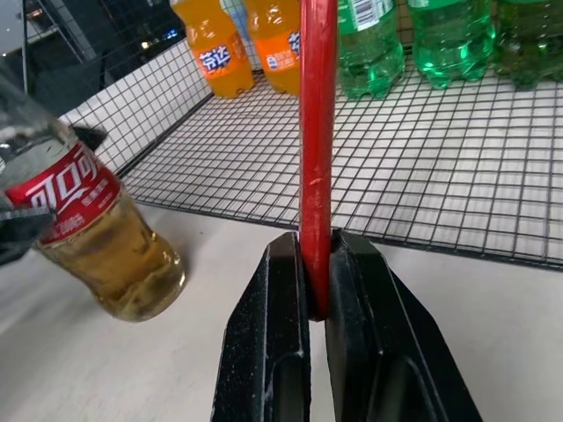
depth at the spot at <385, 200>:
0.219 m
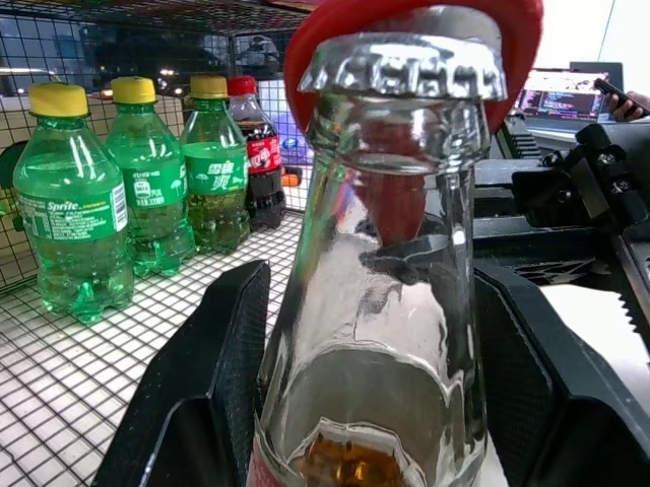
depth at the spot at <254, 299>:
0.086 m
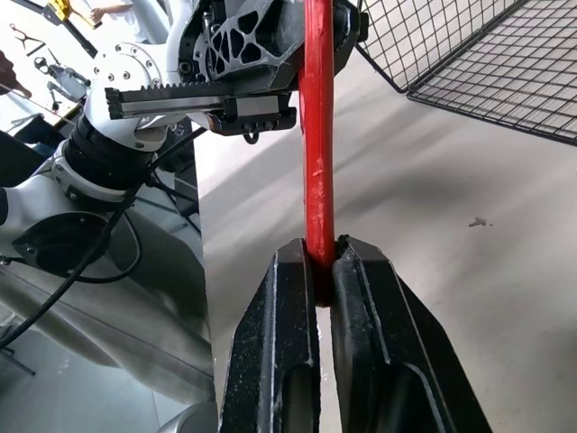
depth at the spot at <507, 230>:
0.179 m
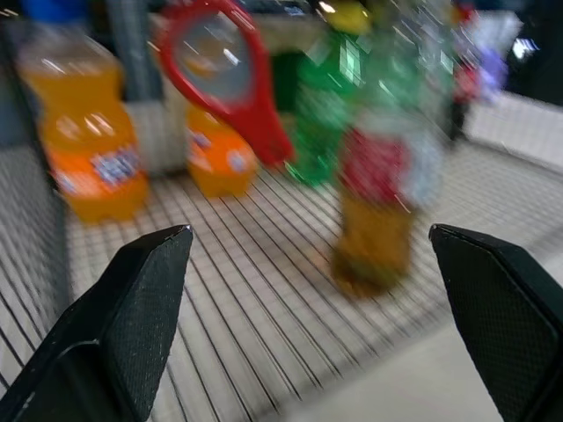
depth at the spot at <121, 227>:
0.281 m
